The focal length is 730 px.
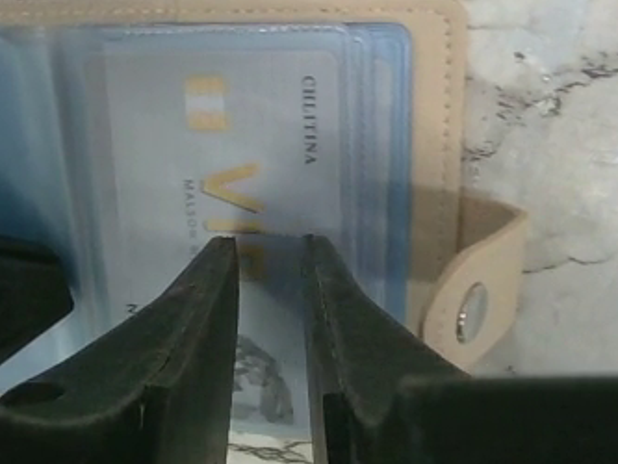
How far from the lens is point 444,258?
15.6 centimetres

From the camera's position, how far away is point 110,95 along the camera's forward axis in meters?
0.156

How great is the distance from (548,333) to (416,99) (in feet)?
0.198

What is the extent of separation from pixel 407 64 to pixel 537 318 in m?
0.064

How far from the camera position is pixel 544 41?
14.0cm

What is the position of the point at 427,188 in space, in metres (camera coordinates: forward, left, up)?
(0.151, -0.024, 0.009)

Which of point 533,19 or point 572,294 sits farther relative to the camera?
point 572,294

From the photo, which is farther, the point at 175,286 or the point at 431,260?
the point at 431,260

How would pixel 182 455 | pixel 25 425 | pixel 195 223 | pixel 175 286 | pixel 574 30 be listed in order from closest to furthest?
pixel 25 425
pixel 182 455
pixel 175 286
pixel 574 30
pixel 195 223

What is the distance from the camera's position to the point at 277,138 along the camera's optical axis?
0.149 metres

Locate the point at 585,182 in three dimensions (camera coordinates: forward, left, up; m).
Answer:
(0.149, -0.056, 0.010)

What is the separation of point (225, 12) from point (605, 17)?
0.246 ft

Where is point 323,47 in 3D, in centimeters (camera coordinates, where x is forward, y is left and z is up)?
(14.1, -0.3, 3.6)

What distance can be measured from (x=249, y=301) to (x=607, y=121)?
8.4 centimetres

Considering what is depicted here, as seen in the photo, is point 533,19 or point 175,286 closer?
point 175,286

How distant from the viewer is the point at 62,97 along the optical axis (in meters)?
0.160

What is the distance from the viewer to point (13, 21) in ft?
0.508

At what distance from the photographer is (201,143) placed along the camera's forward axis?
0.153 m

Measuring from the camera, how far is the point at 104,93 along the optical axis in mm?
156

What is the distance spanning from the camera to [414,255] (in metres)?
0.155

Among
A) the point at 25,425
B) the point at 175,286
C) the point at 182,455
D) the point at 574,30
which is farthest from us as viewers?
the point at 574,30

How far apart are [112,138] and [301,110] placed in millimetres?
44

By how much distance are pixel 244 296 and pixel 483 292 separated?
0.190 feet
